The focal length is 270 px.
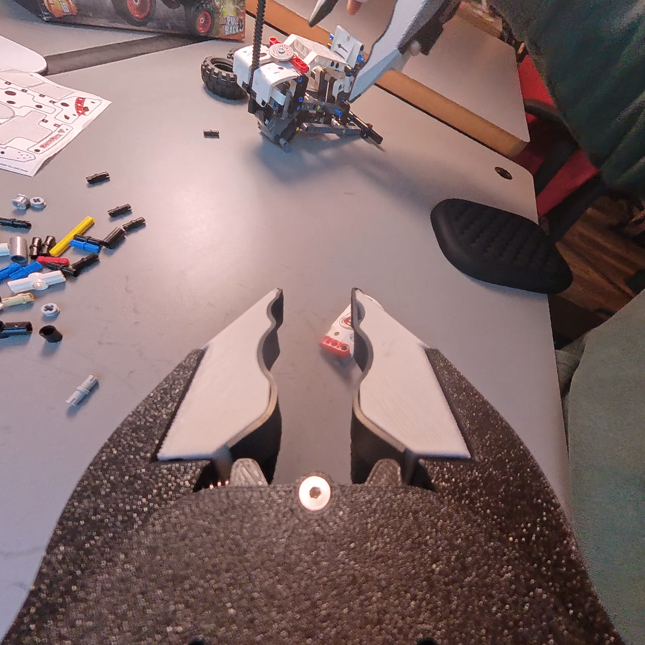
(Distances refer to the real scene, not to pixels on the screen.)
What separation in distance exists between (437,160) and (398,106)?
0.537ft

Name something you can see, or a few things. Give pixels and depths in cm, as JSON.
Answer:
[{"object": "sticker sheet", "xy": [42, 118], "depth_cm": 23.5}, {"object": "grey table", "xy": [314, 216], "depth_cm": 27.9}, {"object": "black armrest", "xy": [499, 244], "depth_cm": 31.5}, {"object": "half-built white truck", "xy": [296, 90], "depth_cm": 27.5}]

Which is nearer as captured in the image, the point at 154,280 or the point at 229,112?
the point at 154,280

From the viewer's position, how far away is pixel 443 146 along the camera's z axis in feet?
1.534

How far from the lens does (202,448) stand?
0.064 meters

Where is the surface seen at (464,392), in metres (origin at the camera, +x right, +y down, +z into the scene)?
(0.041, 0.020, 0.079)

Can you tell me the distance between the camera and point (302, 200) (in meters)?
0.286

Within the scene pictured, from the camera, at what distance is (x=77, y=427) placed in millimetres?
140

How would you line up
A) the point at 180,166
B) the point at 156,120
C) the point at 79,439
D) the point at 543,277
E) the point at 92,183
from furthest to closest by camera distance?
the point at 543,277
the point at 156,120
the point at 180,166
the point at 92,183
the point at 79,439

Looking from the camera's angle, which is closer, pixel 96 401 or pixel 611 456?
pixel 96 401

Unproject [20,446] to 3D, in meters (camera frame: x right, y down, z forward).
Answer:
(-0.145, 0.060, 0.130)

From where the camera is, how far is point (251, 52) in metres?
0.260

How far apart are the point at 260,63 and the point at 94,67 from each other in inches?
7.86

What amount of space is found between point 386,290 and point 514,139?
0.503m

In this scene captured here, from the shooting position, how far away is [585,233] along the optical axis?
88.80 inches

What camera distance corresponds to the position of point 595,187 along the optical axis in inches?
31.83

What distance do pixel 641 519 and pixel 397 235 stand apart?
277 mm

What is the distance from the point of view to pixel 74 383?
0.488 ft
